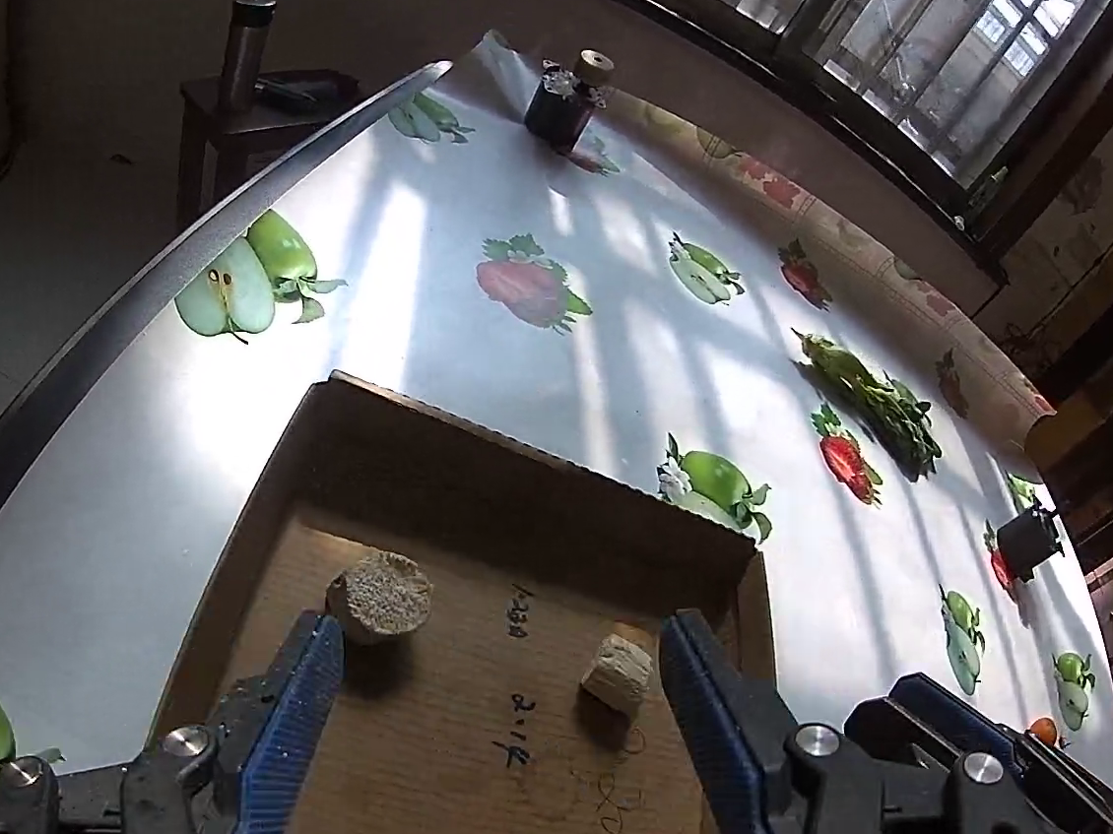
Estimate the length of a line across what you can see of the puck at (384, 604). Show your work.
True size: about 2.9 cm
Opposite edges: (355, 563), (405, 635)
Apparent size = sqrt((405 - 355)^2 + (635 - 563)^2) = 88 px
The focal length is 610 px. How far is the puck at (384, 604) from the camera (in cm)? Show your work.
Distance = focal length * true size / apparent size = 610 * 2.9 / 88 = 20.1 cm
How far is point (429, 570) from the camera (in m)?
0.227
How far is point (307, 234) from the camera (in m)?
0.294
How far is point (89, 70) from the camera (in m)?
1.073
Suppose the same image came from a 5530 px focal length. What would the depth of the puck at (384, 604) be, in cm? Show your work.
Distance = focal length * true size / apparent size = 5530 * 2.9 / 88 = 182.2 cm
